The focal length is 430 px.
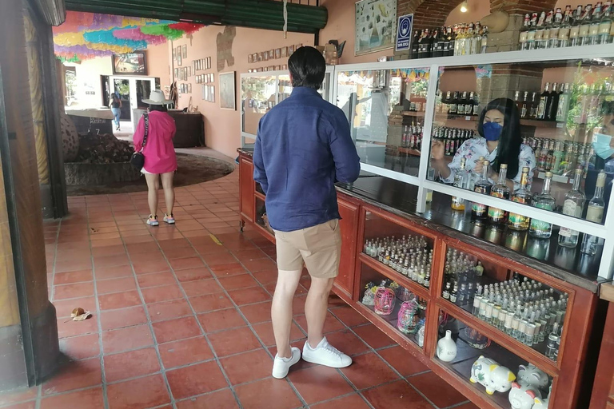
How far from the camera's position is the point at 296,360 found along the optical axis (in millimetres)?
2508

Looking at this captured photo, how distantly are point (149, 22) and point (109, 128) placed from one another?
2.43 meters

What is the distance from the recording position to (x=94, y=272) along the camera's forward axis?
3.77 meters

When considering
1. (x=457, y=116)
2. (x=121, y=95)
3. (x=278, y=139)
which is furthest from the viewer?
(x=121, y=95)

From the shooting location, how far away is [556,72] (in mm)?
2766

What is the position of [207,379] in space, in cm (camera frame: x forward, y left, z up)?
(237, 55, -96)

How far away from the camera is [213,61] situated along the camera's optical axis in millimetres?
11180

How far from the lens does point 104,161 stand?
747 cm

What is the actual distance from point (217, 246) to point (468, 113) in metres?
2.73

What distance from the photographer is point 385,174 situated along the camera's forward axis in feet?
9.44

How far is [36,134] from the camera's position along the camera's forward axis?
4906mm

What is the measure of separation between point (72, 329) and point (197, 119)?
10.4 m

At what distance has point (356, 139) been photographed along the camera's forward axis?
3.65 m

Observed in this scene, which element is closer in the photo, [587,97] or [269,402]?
[269,402]

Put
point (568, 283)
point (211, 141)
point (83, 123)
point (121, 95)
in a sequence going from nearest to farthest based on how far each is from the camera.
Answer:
point (568, 283) → point (83, 123) → point (211, 141) → point (121, 95)

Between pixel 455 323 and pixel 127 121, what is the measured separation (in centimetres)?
2061

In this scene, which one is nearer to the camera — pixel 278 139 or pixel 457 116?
pixel 278 139

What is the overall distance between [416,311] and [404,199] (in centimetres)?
71

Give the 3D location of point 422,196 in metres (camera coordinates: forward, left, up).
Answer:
(2.50, -0.67, 0.04)

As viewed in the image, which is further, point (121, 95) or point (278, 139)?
point (121, 95)

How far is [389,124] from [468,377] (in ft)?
7.13

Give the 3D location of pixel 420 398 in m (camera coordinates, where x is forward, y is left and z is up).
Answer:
(2.29, -0.61, -1.04)

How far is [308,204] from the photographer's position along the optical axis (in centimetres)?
210
